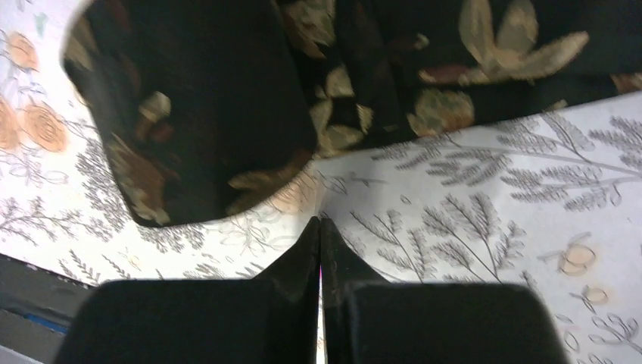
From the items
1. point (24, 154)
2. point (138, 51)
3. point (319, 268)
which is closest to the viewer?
point (138, 51)

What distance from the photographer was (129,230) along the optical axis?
0.195m

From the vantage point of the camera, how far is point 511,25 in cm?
8.8

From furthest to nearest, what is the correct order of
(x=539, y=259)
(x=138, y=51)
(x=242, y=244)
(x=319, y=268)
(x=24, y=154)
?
(x=24, y=154), (x=242, y=244), (x=539, y=259), (x=319, y=268), (x=138, y=51)

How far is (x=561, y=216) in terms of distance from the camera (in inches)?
4.74

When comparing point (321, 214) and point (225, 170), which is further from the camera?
point (321, 214)

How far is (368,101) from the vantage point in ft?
0.357

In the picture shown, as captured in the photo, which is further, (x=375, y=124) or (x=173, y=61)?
(x=375, y=124)

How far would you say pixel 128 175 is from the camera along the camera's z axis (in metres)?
0.081

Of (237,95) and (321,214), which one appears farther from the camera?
(321,214)

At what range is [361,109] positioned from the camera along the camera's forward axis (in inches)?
4.36

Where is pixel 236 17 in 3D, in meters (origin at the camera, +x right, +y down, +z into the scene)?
(-0.020, -0.038, 0.073)

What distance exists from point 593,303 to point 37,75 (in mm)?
279

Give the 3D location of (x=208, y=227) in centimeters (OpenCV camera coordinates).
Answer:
(-6.1, 2.2, 17.5)

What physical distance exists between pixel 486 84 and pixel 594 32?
0.028 meters

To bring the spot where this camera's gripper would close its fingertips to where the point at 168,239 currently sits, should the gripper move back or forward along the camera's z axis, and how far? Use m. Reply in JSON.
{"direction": "forward", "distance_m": 0.038}

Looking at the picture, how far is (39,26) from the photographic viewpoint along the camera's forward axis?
15.4 cm

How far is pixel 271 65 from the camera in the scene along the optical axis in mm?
80

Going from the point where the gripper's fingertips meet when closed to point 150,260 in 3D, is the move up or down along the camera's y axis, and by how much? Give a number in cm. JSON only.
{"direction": "down", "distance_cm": 2.8}

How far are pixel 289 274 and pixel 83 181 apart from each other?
0.559 ft

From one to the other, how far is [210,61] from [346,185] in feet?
0.270

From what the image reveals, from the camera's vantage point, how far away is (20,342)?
0.294 meters

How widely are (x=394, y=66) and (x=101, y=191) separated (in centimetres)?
17.8

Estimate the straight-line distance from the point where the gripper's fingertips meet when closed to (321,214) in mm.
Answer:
6

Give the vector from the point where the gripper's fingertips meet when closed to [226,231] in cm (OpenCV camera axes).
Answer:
(-5.0, 0.6, 2.3)

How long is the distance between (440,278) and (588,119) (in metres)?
0.082

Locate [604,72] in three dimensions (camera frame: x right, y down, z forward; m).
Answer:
(0.078, -0.032, 0.091)
